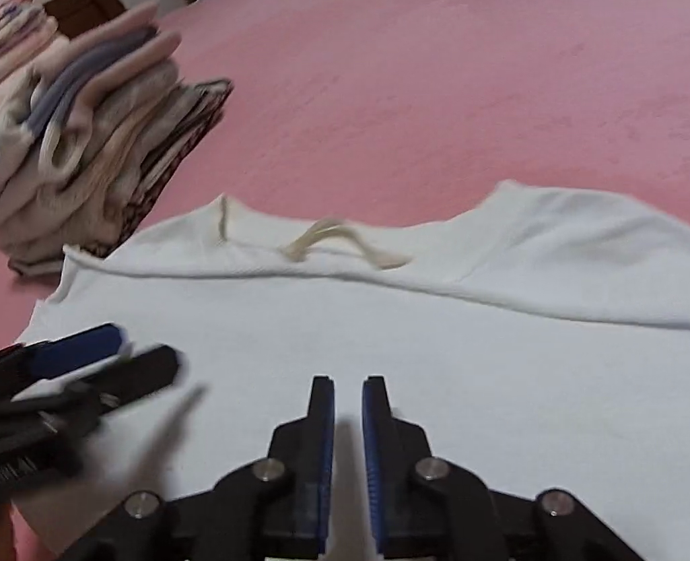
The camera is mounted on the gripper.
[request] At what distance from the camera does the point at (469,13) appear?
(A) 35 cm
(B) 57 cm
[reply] (A) 35 cm
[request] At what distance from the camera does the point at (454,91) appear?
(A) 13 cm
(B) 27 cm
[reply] (B) 27 cm
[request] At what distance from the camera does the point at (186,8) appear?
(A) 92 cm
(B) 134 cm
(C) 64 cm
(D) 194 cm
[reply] (B) 134 cm
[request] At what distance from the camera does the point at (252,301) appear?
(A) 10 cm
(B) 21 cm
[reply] (B) 21 cm
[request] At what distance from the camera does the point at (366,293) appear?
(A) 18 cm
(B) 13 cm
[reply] (A) 18 cm
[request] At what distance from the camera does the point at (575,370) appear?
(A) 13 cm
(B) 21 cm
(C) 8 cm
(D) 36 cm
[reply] (A) 13 cm
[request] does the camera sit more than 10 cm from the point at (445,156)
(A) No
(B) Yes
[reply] (B) Yes
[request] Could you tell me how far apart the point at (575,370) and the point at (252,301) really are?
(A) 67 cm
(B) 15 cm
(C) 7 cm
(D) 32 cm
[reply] (B) 15 cm
